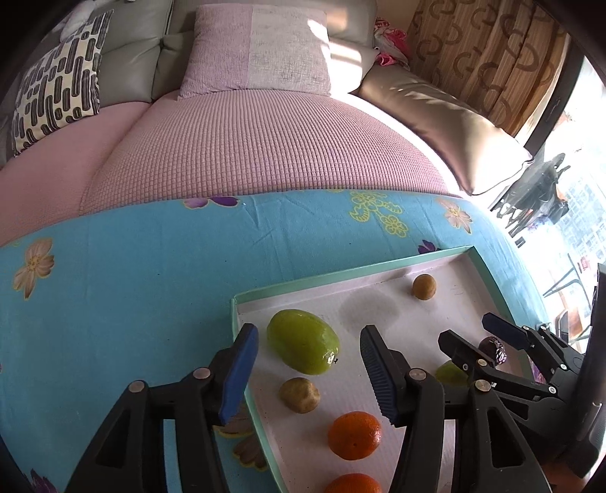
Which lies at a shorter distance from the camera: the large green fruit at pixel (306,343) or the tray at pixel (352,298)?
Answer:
large green fruit
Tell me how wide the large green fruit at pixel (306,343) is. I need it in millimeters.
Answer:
47
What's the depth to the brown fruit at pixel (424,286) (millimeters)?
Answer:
202
